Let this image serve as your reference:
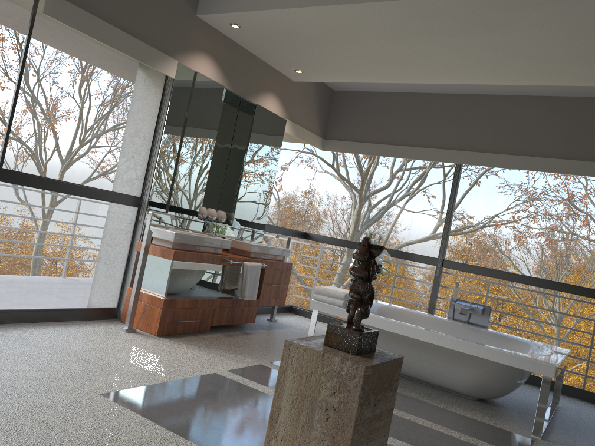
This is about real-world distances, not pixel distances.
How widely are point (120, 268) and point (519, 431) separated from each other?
18.9 feet

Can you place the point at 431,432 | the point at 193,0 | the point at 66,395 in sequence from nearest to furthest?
the point at 66,395
the point at 431,432
the point at 193,0

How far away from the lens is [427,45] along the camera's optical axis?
4325 mm

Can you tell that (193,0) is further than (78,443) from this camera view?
Yes

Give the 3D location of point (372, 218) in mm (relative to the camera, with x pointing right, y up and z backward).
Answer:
(3099, 171, -21480)

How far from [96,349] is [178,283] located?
1.00 m

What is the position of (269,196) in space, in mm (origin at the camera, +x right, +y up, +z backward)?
(-327, 307, -6034)

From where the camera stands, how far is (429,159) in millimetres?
6125

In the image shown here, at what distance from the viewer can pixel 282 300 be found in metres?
5.75

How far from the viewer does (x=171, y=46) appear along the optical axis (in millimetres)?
4489

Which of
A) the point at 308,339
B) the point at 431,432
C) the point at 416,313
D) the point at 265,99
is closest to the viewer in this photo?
the point at 308,339

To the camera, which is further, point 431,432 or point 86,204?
point 86,204

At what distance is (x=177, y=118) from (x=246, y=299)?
181 cm

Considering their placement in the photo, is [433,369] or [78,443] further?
[433,369]

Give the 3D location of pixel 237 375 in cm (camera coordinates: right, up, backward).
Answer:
(-42, -105, -362)

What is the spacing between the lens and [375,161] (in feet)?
64.6

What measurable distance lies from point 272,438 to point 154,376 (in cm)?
180

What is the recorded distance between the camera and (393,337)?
4385 mm

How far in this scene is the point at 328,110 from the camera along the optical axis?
22.6 feet

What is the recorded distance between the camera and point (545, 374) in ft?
11.7

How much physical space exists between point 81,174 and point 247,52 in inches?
86.7

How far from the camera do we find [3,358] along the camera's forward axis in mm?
3018

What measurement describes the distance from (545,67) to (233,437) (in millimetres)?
3733
